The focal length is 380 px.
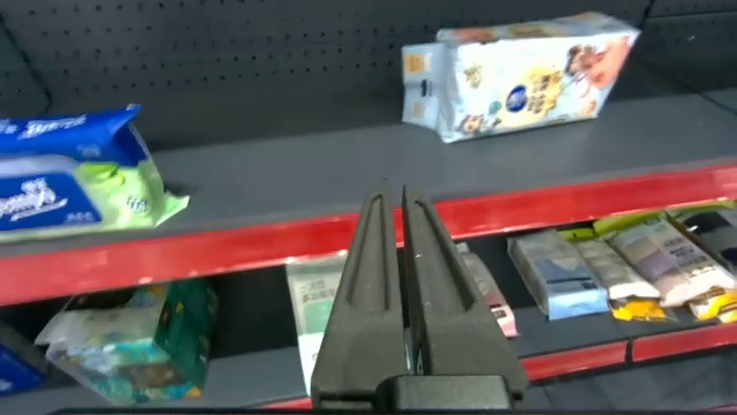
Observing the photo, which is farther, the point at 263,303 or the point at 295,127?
the point at 263,303

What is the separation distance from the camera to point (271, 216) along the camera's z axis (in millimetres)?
340

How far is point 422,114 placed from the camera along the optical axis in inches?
17.35

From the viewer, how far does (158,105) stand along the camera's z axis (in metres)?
0.51

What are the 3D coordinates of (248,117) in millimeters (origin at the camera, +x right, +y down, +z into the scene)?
(-154, -121, 479)

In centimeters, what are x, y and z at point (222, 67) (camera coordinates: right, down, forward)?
(-20.6, -20.3, 52.9)

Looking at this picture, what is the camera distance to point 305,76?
21.73 inches

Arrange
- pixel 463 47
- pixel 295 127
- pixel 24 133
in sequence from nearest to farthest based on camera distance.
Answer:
pixel 24 133 → pixel 463 47 → pixel 295 127

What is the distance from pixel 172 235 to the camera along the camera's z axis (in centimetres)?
33.0

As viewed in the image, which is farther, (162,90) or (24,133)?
(162,90)

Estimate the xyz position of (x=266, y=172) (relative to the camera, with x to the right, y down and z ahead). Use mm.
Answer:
(-107, -42, 391)

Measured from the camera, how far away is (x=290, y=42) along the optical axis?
0.52 m

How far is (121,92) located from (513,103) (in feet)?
1.71

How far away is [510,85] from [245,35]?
353 mm

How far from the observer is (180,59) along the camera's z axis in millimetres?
516

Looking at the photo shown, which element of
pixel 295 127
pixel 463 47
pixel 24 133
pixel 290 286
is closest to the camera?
pixel 24 133

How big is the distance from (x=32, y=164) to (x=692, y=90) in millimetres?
728

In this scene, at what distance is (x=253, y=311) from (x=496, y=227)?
1.643 ft

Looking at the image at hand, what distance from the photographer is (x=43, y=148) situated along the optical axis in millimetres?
272

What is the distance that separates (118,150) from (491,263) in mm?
695

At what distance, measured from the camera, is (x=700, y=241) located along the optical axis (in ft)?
2.40

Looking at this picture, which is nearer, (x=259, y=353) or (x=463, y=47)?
(x=463, y=47)

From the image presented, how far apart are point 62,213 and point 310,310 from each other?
37.7cm
